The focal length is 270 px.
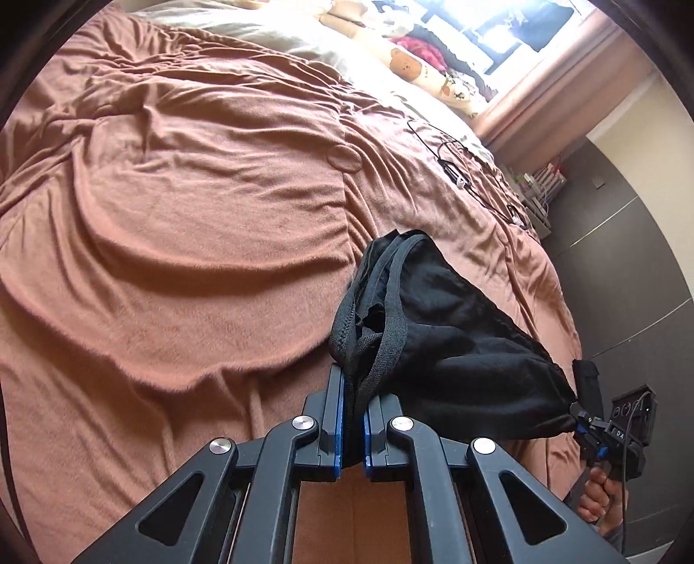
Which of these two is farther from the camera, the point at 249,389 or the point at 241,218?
the point at 241,218

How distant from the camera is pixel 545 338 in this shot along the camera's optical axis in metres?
0.47

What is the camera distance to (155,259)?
0.543ft

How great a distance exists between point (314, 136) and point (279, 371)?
0.32 metres

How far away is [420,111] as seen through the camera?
0.74 m

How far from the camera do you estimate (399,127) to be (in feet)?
1.73

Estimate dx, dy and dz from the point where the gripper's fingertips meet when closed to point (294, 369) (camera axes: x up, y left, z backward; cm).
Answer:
(-1.8, 4.1, -6.6)

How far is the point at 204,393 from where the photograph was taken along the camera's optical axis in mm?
145

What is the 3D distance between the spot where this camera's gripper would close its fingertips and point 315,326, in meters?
0.10

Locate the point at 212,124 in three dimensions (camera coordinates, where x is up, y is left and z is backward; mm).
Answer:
(240, 185, -268)

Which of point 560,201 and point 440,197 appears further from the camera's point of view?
point 560,201

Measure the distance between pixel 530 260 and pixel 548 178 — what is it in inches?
52.36

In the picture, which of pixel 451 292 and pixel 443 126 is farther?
pixel 443 126

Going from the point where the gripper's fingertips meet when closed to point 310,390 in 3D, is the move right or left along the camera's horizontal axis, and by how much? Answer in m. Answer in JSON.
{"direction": "left", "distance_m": 0.029}

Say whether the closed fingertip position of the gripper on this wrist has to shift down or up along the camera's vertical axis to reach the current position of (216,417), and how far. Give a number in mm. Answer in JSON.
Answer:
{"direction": "down", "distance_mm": 42}

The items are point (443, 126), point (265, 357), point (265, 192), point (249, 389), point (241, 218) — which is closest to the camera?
point (249, 389)

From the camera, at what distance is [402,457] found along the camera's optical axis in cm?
6.7

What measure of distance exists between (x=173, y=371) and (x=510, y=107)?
1739mm

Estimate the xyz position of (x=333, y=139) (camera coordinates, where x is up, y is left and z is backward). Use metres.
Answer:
(0.241, 0.023, -0.345)

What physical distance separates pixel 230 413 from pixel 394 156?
0.44 meters

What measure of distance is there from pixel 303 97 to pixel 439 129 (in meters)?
0.49

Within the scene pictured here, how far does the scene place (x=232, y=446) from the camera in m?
0.06

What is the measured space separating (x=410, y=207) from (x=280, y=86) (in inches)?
13.32

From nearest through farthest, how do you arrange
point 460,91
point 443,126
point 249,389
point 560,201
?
point 249,389 < point 443,126 < point 460,91 < point 560,201

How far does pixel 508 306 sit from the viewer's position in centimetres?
42.8

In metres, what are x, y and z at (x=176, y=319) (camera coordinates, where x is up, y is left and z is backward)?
(-0.014, 0.126, -0.167)

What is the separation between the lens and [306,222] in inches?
10.97
